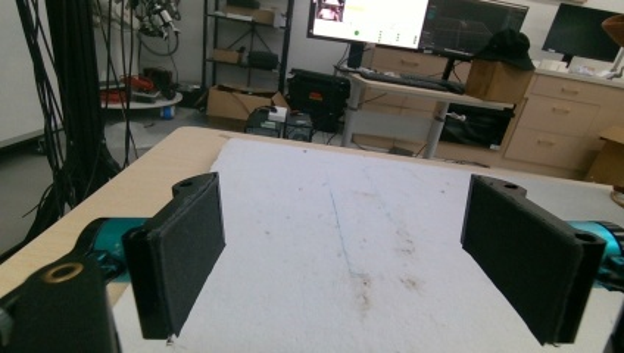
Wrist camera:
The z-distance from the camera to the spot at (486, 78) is 153 centimeters.
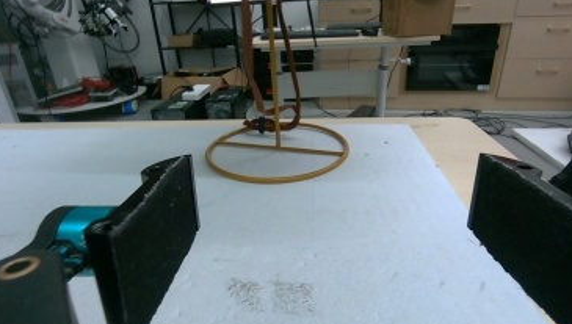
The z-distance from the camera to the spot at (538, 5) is 219 centimeters.
